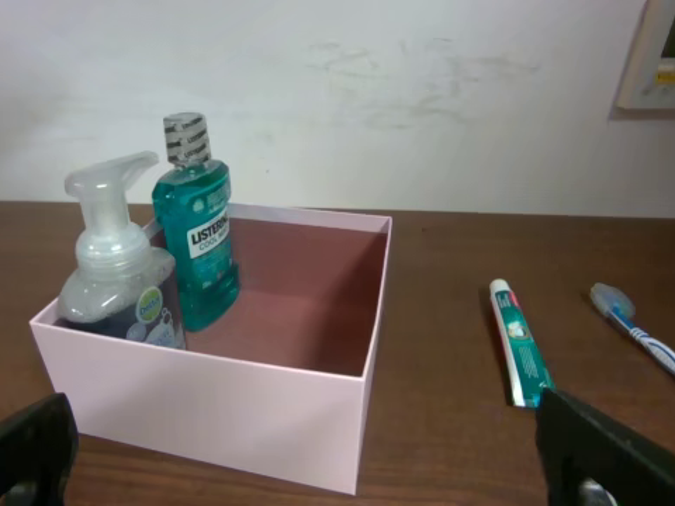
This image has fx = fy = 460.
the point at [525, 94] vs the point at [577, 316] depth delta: 12.8 cm.
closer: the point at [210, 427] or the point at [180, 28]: The point at [210, 427].
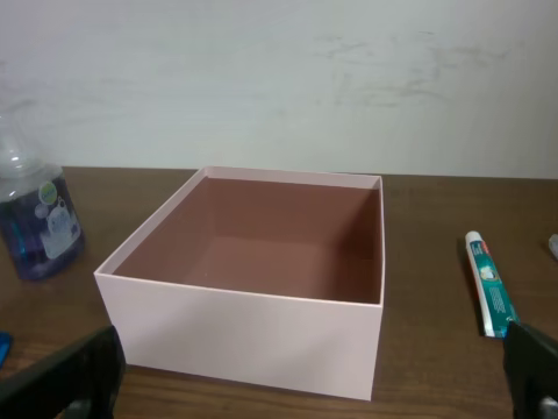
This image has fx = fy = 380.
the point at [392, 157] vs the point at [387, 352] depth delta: 30.2 cm.
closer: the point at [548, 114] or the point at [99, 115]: The point at [548, 114].
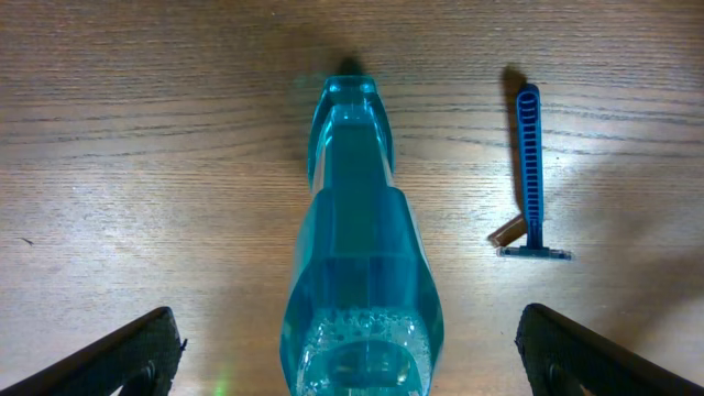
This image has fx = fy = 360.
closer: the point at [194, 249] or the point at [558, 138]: The point at [558, 138].
